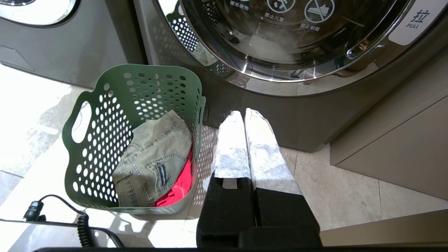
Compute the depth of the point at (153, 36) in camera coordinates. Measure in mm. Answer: 604 millimetres
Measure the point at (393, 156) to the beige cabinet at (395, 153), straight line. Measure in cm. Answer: 2.1 centimetres
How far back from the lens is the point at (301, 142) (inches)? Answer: 32.2 inches
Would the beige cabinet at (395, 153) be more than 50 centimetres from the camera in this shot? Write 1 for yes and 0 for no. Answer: 1
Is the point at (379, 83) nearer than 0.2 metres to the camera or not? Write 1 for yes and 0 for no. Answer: 0
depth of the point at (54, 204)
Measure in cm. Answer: 70.2 centimetres
